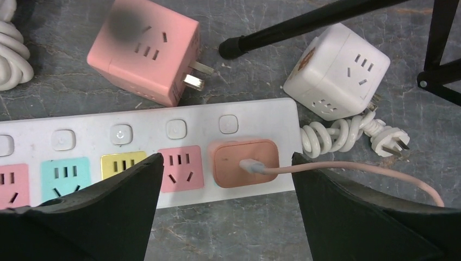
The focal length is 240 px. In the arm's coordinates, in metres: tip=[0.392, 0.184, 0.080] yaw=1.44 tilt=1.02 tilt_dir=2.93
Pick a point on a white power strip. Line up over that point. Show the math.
White power strip: pixel (41, 141)
Where the gripper would land: (227, 158)
Error right in the image: about -0.135 m
Error up in the image: about 0.012 m
Image right, in the arm's axes = (cos(yaw), sin(yaw)) = (cos(1.44), sin(1.44)) = (0.130, 0.991)
Image up, in the arm's axes = (-sin(yaw), cos(yaw)) = (-0.991, 0.130)
Move = error right * image right + error up * image up = -0.135 * (0.130, 0.991) + 0.012 * (-0.991, 0.130) = (-0.029, -0.132) m
Goal = tip + move = (0.392, 0.184) + (-0.029, -0.132) = (0.363, 0.052) m
Distance to move = sqrt((-0.029)^2 + (-0.132)^2) = 0.135 m
Already lined up (within 0.02 m)? 0.135 >= 0.02, so no
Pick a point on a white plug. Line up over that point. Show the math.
White plug: pixel (331, 84)
Where the gripper would land: (227, 158)
Error right in the image: about 0.081 m
Error up in the image: about 0.056 m
Image right, in the arm's axes = (cos(yaw), sin(yaw)) = (cos(1.44), sin(1.44)) = (0.130, 0.991)
Image up, in the arm's axes = (-sin(yaw), cos(yaw)) = (-0.991, 0.130)
Move = error right * image right + error up * image up = 0.081 * (0.130, 0.991) + 0.056 * (-0.991, 0.130) = (-0.045, 0.088) m
Goal = tip + move = (0.392, 0.184) + (-0.045, 0.088) = (0.347, 0.272) m
Distance to move = sqrt((-0.045)^2 + 0.088^2) = 0.099 m
Already lined up (within 0.02 m)? 0.099 >= 0.02, so no
